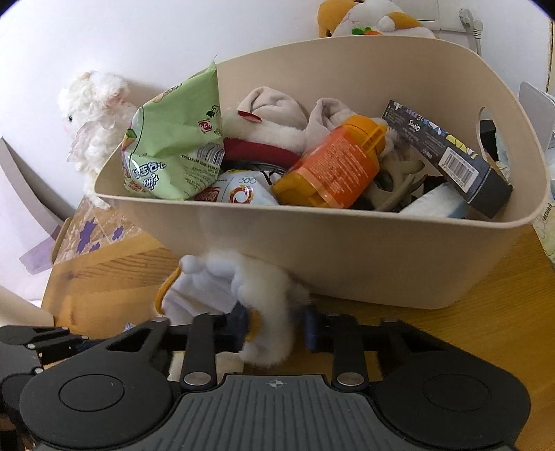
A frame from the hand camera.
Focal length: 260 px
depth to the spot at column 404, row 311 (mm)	160
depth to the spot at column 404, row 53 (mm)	158
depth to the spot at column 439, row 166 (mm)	122
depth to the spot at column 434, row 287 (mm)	110
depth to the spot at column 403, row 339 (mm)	77
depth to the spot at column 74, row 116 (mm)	245
